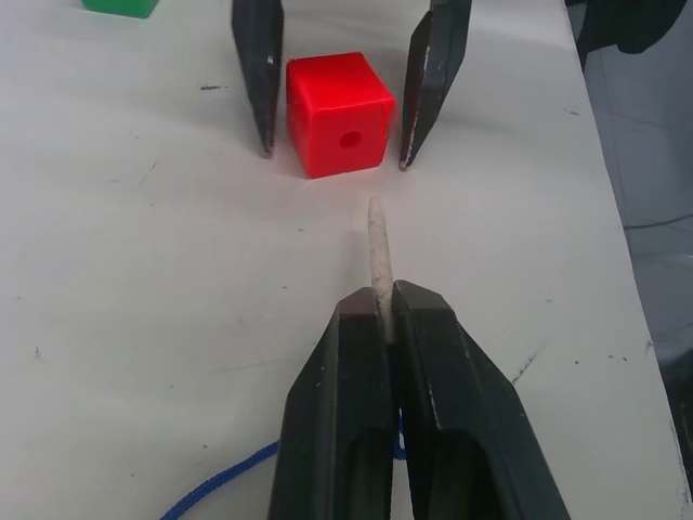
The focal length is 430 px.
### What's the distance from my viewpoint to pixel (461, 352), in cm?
It's roughly 6.7 cm from the lens.

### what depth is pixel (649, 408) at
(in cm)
Approximately 11.5 cm.

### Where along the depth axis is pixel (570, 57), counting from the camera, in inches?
Somewhere near 8.3 in.

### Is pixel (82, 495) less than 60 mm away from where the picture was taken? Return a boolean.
false

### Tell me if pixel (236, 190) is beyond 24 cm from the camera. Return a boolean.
false

